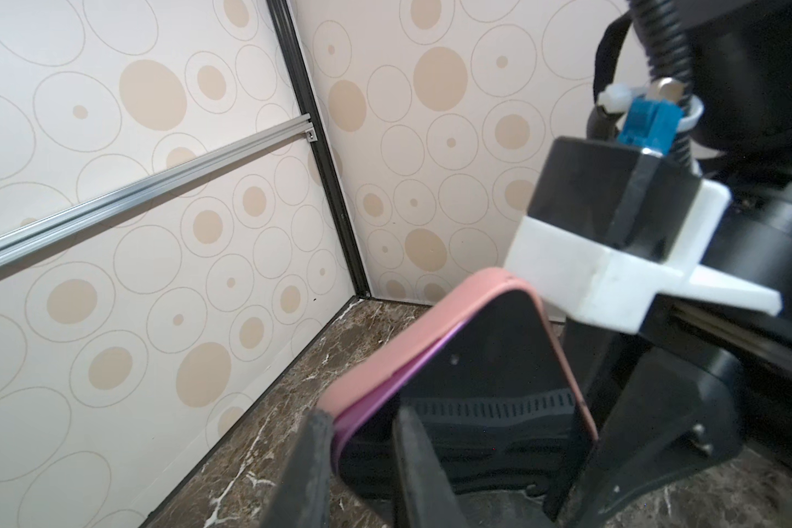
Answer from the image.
[request] the 3d offset from hand to the pink rubbery phone case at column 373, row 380 in hand frame
No need to be exact.
[reply] right: 5 millimetres, up: 8 millimetres, forward: 8 millimetres
